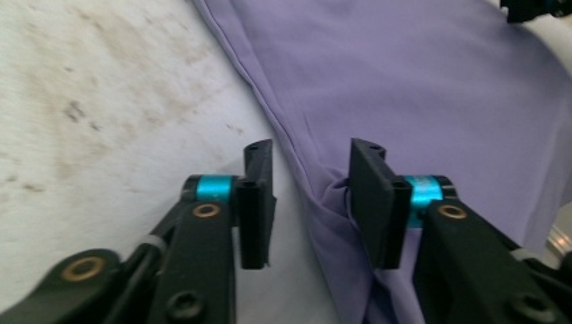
Q: is the surface at (11, 146) closer than 6 centimeters to the camera
Answer yes or no.
A: No.
Q: What's the camera's distance to the surface at (293, 138) in centimeters?
A: Looks like 11.2 centimeters.
Q: The surface at (393, 80) — depth in centimeters?
A: 15.6 centimeters, roughly.
